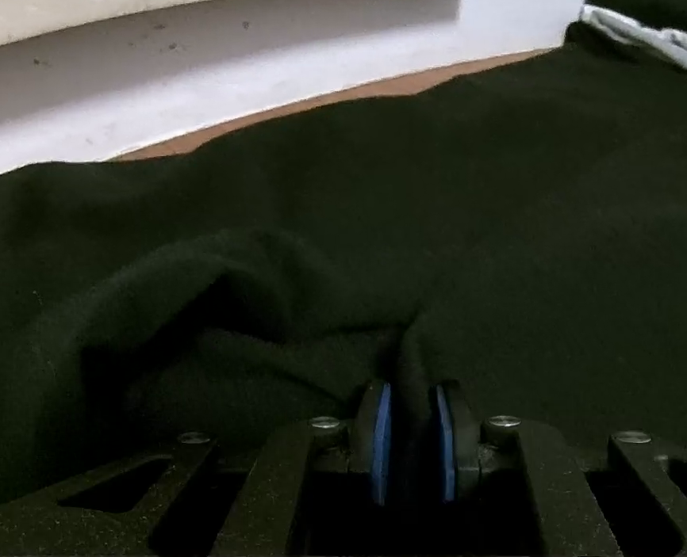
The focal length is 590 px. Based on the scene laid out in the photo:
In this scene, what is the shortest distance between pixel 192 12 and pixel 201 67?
34 millimetres

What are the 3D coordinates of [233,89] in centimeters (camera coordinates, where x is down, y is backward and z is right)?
(-11.4, -34.5, -6.9)

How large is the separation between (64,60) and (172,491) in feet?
0.836

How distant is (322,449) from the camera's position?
0.097 metres

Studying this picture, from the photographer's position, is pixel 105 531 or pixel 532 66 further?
pixel 532 66

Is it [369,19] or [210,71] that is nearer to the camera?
[210,71]

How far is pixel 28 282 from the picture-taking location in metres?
0.179

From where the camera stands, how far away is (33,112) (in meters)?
0.261

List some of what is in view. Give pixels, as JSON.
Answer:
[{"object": "large black knitted garment", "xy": [481, 204]}, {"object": "brown wooden table", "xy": [187, 143]}]

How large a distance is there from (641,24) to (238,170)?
54.6cm

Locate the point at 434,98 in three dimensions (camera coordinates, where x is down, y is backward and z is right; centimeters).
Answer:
(-11.1, -35.3, 5.5)

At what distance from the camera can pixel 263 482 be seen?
0.082m

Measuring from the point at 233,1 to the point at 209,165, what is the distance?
130 millimetres

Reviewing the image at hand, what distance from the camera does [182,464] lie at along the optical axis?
88 mm

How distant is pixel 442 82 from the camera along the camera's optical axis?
16.57 inches

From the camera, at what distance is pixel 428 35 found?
1.468 feet

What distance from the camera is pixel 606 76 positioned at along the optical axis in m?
0.462

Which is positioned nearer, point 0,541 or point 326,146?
point 0,541
